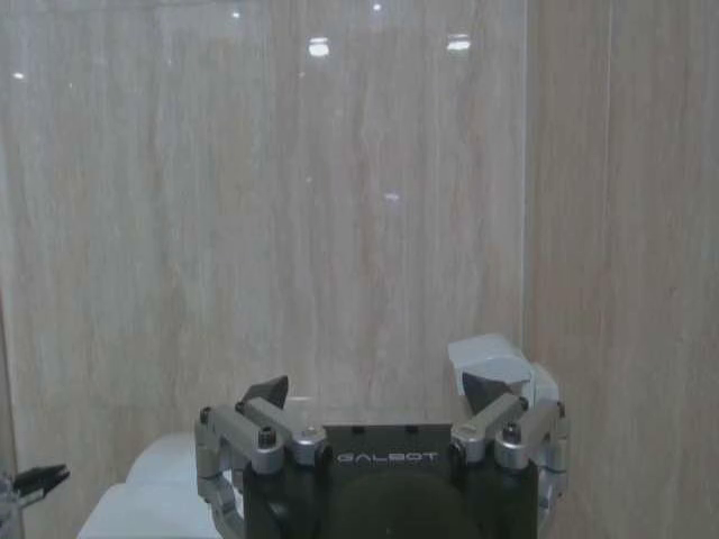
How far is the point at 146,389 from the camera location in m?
0.732

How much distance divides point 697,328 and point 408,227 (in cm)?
42.8

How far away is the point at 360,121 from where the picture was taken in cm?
66.4

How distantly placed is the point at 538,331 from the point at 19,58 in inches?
41.65

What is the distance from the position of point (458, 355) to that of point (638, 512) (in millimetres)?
261

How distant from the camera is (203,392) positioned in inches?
28.47

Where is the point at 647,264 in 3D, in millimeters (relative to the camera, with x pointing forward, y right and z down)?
(350, 274, -7)

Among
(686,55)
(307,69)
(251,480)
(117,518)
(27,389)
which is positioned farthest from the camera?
(27,389)

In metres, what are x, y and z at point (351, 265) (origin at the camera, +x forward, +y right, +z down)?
(0.681, -0.022, -0.012)

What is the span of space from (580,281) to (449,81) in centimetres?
34.3

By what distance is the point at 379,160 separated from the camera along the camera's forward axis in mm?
664

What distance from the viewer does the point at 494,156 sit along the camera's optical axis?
647mm

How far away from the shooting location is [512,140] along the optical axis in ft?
2.111

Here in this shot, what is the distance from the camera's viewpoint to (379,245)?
673 mm

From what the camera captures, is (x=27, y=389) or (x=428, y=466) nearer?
(x=428, y=466)

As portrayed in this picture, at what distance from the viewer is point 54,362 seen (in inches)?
29.32

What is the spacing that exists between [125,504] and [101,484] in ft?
1.131

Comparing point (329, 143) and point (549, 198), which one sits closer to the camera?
point (549, 198)

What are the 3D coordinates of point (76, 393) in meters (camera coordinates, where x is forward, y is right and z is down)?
(0.744, -0.587, 0.184)

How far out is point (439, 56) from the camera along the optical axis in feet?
2.126

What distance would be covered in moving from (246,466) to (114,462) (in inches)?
31.56

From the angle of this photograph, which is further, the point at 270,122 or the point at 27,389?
the point at 27,389

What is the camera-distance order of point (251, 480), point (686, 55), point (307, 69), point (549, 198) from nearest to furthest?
point (251, 480) < point (686, 55) < point (549, 198) < point (307, 69)
